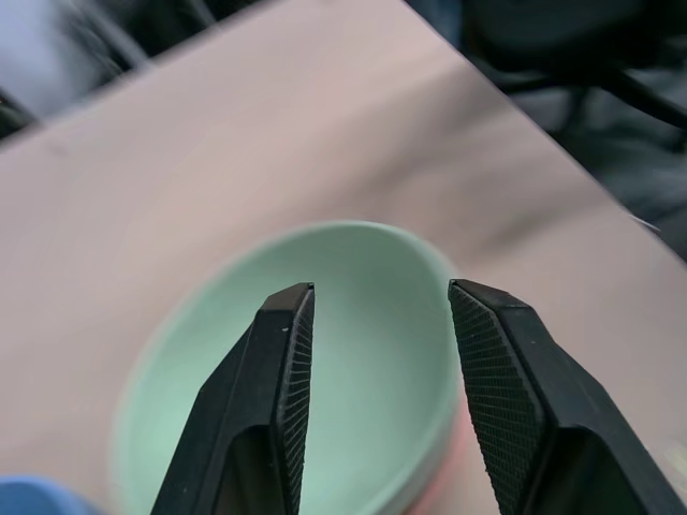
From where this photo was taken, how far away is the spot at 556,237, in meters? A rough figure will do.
Around 0.22 meters.

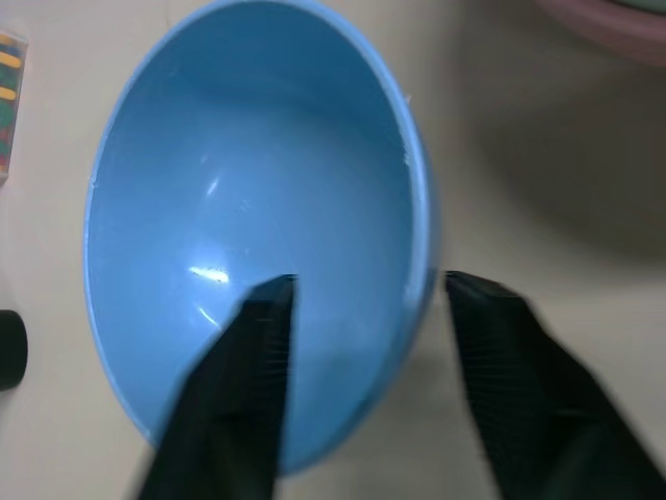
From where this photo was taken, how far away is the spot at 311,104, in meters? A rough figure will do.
Around 0.14 meters.

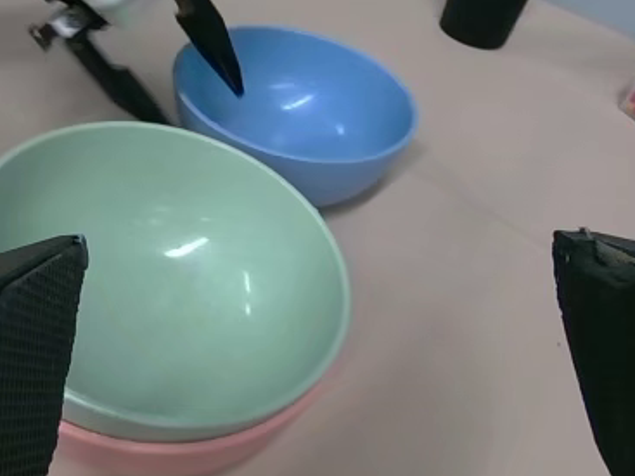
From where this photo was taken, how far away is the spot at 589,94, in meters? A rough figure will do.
Around 0.57 meters.

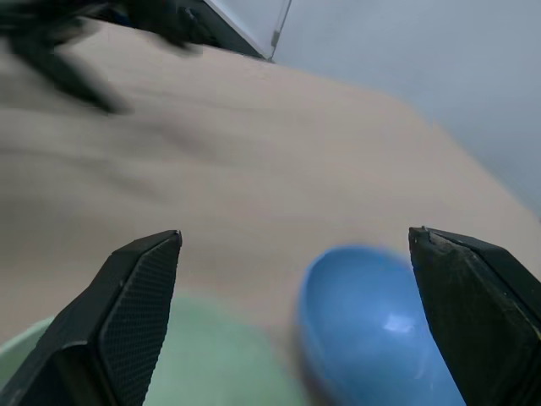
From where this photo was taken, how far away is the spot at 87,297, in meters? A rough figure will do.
Around 0.06 meters.

